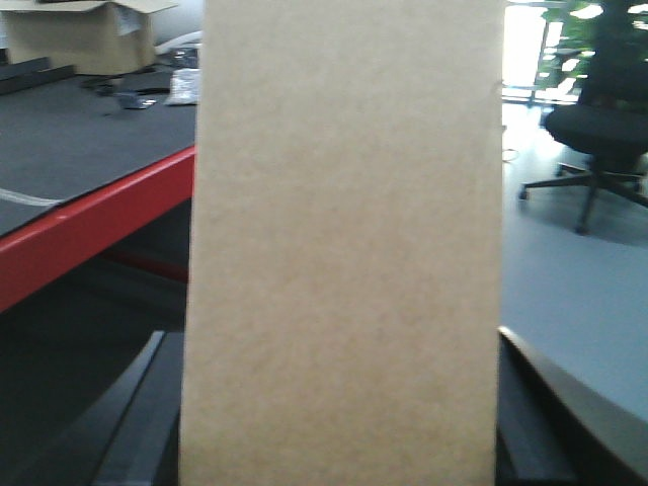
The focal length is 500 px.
Q: Which has the lower depth value, pixel (220, 263) or pixel (561, 307)?
A: pixel (220, 263)
Q: Determine the distance from the cardboard box at (344, 233) to pixel (561, 307). Answer in mm. Leave out the unit.
A: 2032
Q: How far off is pixel (192, 332) from whoever took this picture in mm? Leave out the unit.
A: 78
Q: which one closer to camera, the cardboard box at (344, 233) or pixel (593, 242)?
A: cardboard box at (344, 233)
Q: How far off is pixel (463, 356) from whoever took this picture in mm? Leave out the unit.
A: 79
Q: Taking depth into account, what's the distance between pixel (220, 263) and pixel (260, 393) in mm? Leave out the unit.
A: 21
